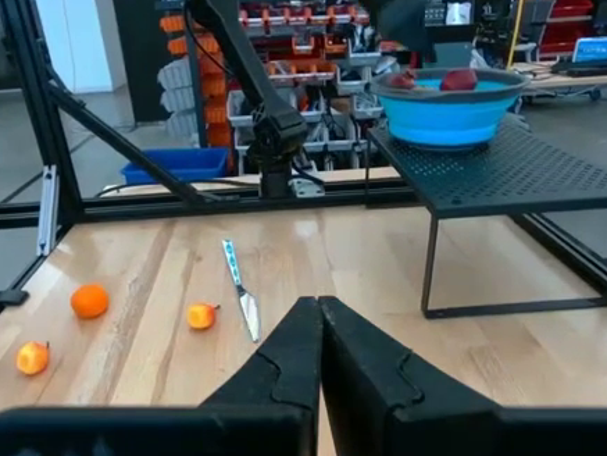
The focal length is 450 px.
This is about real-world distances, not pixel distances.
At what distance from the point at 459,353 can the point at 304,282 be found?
0.202 meters

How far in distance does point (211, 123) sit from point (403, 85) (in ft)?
7.395

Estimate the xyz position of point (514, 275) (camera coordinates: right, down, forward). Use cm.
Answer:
(26.3, 6.0, 57.9)

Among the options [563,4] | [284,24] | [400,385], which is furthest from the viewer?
[563,4]

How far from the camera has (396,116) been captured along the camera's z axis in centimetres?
59.0

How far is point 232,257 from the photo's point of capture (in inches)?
24.45

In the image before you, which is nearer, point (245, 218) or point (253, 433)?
point (253, 433)

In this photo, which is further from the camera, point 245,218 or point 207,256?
point 245,218

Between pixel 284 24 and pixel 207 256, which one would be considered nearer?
pixel 207 256

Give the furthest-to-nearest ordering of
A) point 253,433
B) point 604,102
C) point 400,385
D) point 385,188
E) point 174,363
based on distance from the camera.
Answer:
point 604,102 > point 385,188 > point 174,363 > point 400,385 > point 253,433

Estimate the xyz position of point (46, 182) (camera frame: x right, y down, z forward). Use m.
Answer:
(-0.413, -0.073, 0.690)

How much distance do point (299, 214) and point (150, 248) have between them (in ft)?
0.817

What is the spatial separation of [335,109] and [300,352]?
2358mm

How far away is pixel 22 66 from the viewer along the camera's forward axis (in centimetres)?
63.4

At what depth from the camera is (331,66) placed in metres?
2.233

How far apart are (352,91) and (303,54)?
311mm

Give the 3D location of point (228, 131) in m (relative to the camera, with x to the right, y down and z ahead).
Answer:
(-0.456, -0.580, 2.683)

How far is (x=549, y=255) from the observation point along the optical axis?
0.623 metres

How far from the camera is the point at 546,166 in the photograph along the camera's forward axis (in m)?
0.535

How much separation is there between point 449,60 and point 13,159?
3367 mm

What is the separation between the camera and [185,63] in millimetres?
2543

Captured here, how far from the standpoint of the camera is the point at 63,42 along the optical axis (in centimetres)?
458.2

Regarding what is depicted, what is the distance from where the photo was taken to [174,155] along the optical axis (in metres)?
2.453
